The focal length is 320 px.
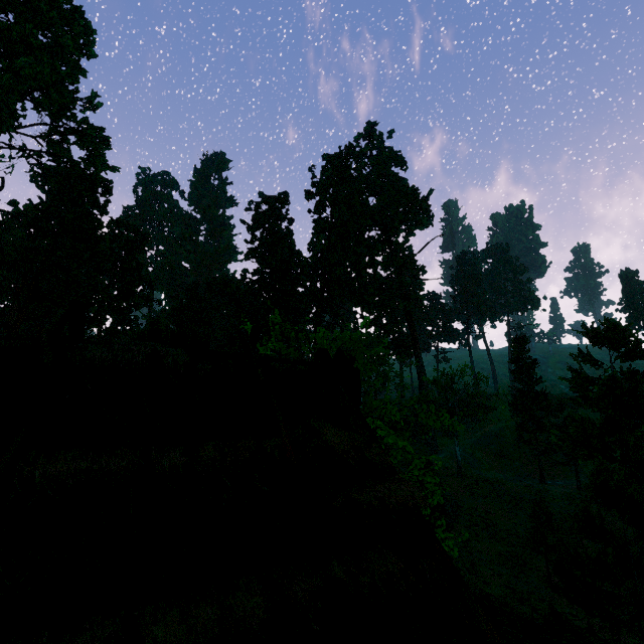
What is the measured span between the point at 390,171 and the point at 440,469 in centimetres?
4527

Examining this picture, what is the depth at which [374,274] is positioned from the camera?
56000 millimetres

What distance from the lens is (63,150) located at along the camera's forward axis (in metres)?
34.4

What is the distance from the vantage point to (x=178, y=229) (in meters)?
67.6

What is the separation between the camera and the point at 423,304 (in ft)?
142

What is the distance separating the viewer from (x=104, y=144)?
34750 mm

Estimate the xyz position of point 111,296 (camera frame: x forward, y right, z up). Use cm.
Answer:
(3244, -2124, 258)

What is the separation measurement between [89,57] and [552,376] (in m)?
100

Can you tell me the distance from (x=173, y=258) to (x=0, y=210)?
1453 inches

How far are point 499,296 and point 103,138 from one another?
76.3 metres

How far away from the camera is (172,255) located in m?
67.4

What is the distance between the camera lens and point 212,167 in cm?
7912

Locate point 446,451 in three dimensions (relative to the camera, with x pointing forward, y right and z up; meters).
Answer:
(40.81, 15.75, -16.39)

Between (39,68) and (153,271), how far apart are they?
40.6 m

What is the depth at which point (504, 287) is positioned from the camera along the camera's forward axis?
71375 millimetres

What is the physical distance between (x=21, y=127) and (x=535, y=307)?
83.4 metres

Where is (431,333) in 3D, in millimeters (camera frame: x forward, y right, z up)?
(68375, 23183, -2457)

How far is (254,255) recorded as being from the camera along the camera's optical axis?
147 ft
